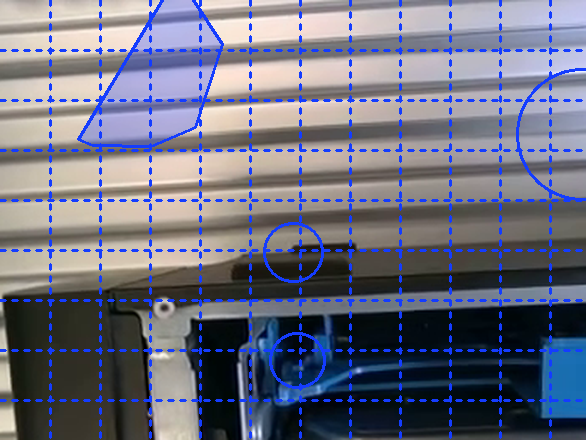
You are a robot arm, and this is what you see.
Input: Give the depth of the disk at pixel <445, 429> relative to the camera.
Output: In camera coordinates, the disk at pixel <445, 429> has a depth of 17.1 centimetres.
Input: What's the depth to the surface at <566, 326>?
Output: Looking through the camera, the surface at <566, 326> is about 16.6 centimetres away.
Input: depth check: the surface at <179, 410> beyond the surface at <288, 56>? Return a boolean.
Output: false
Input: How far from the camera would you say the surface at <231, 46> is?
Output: The surface at <231, 46> sits 33.1 centimetres from the camera.
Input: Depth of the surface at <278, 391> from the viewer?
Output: The surface at <278, 391> is at a depth of 18.2 centimetres.
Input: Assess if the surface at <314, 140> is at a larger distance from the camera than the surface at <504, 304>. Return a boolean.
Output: true
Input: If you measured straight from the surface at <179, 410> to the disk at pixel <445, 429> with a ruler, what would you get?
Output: The Euclidean distance from the surface at <179, 410> to the disk at pixel <445, 429> measures 7.1 centimetres.
